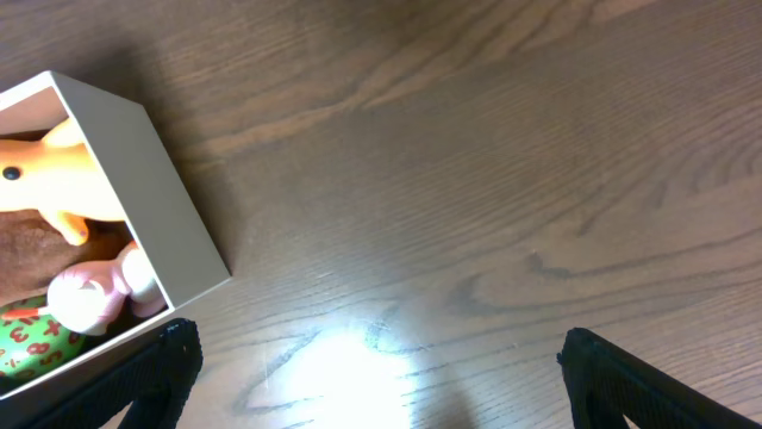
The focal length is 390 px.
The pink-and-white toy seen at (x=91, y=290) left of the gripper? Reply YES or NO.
YES.
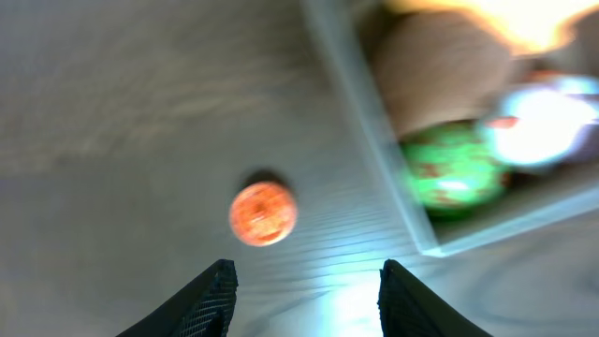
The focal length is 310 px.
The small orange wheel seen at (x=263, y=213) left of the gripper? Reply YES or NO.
YES.
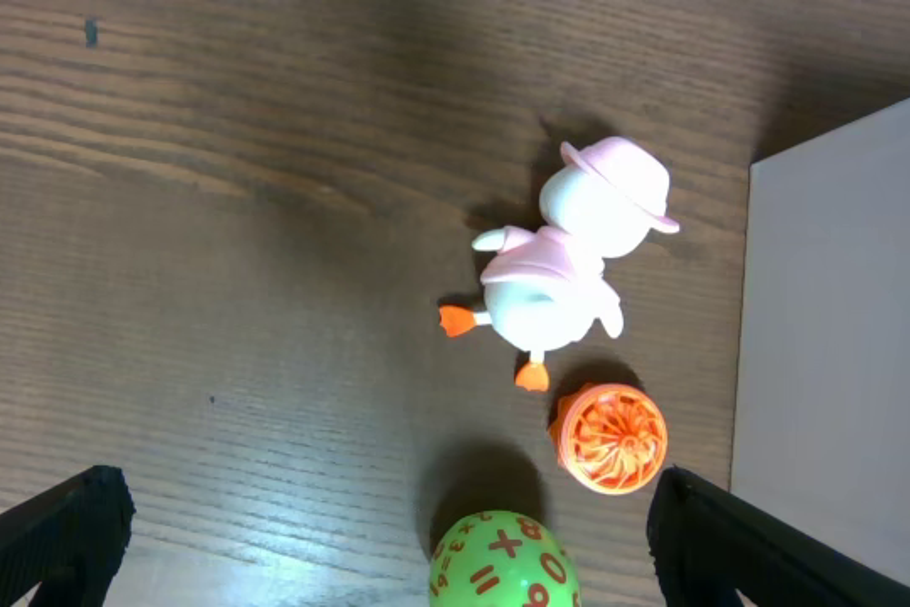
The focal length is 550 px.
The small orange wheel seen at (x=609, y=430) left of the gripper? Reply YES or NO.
NO.
